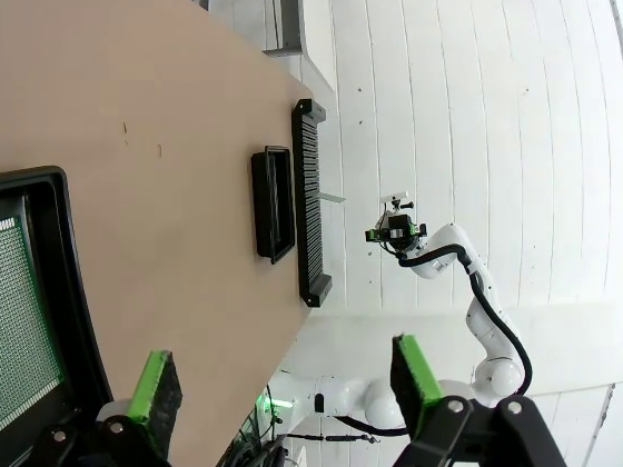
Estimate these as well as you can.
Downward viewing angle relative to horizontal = 12°
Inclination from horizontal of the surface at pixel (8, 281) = 1°
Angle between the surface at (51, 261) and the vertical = 1°
